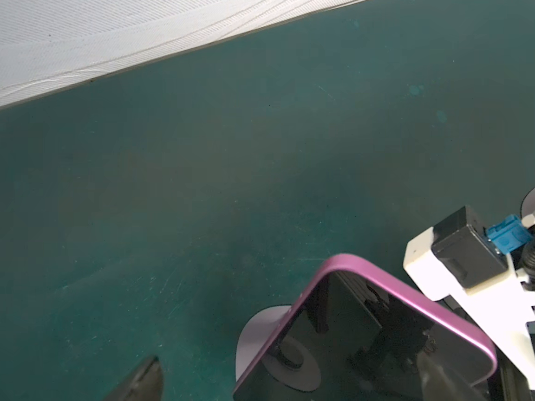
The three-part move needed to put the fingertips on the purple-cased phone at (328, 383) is 2 cm right, 5 cm down and 3 cm forward.
